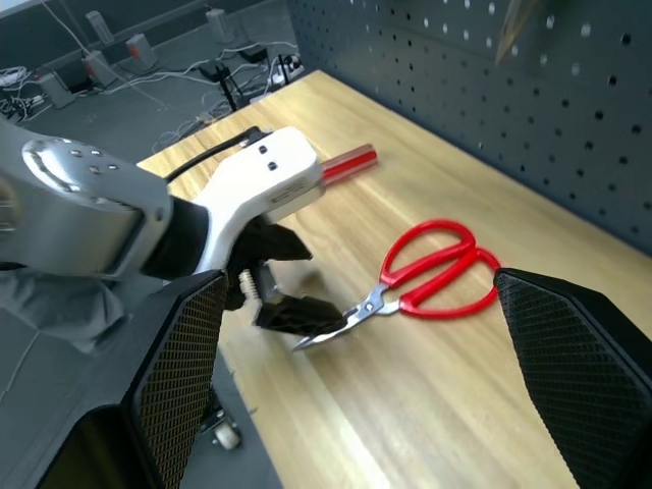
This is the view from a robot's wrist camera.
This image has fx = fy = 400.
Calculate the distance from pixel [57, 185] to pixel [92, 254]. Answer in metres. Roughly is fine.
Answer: Roughly 0.04 meters in a straight line.
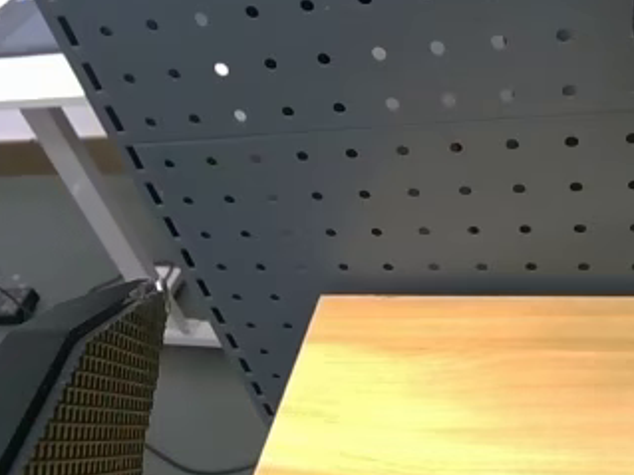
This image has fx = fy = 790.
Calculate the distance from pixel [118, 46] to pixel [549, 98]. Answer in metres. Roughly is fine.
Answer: Roughly 0.20 meters in a straight line.
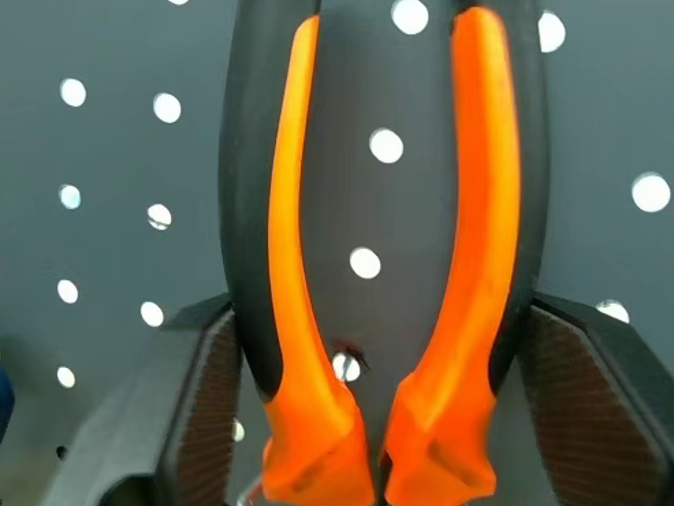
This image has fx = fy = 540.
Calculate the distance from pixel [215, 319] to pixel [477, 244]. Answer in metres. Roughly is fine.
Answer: Roughly 0.04 meters in a straight line.
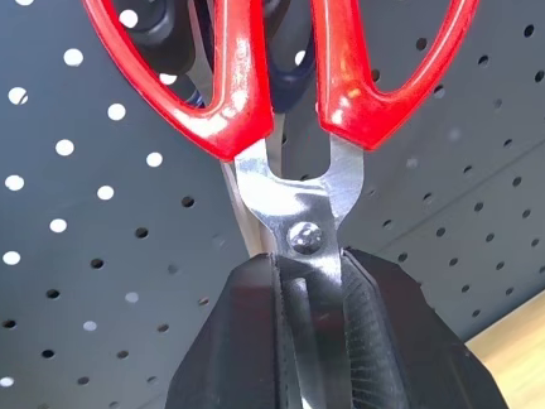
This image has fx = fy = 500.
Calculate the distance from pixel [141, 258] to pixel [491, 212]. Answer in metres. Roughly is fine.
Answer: Roughly 0.20 meters in a straight line.
